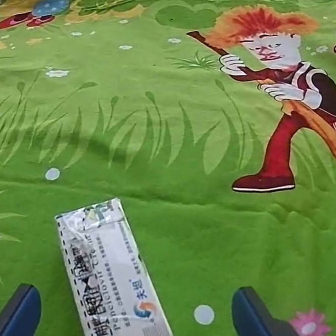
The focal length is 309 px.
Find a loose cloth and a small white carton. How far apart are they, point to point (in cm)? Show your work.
Loose cloth: at (132, 133), depth ≈ 20.8 cm
Small white carton: at (114, 281), depth ≈ 12.6 cm
Offset in the image plane ≈ 8.1 cm
Depth offset = 20.8 − 12.6 = 8.2 cm
Straight-line distance = √(offset in the image plane² + depth offset²) = √(8.1² + 8.2²) = 11.5 cm
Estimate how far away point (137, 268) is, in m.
0.129
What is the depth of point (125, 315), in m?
0.118
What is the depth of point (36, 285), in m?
0.152
